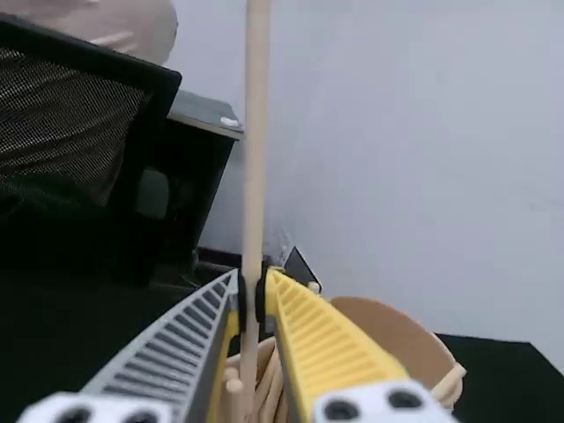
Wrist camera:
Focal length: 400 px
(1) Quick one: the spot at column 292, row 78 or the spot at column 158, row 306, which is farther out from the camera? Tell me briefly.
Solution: The spot at column 292, row 78 sits farther back.
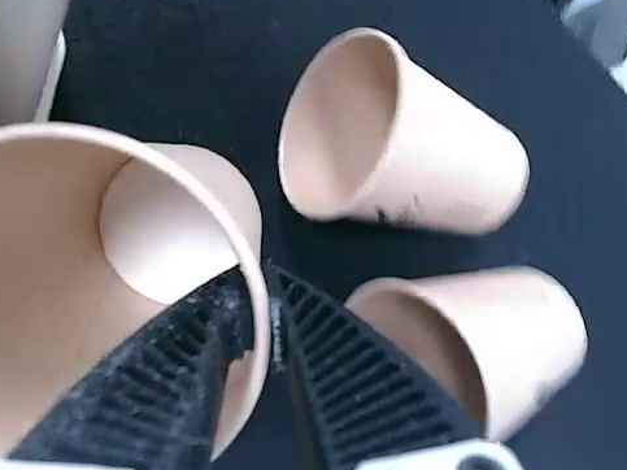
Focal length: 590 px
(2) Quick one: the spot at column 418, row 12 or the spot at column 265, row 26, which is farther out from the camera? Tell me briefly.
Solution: The spot at column 418, row 12 sits farther back.
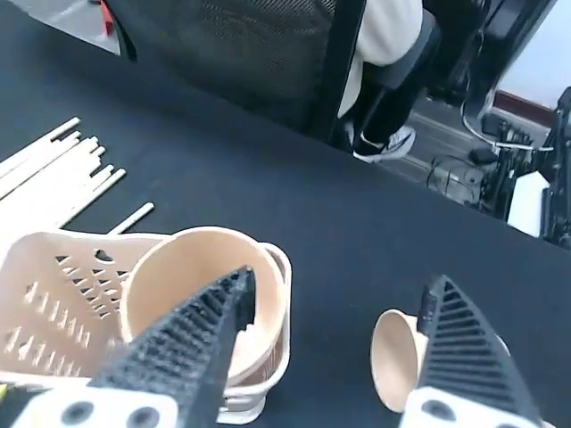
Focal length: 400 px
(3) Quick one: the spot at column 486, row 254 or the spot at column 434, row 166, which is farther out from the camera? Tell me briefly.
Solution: The spot at column 434, row 166 sits farther back.
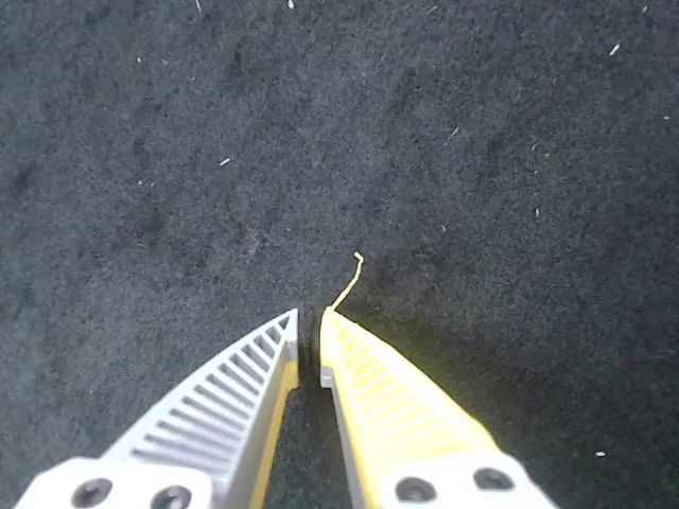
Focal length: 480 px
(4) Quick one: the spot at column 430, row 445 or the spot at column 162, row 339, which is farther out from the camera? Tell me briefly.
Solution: The spot at column 162, row 339 sits farther back.
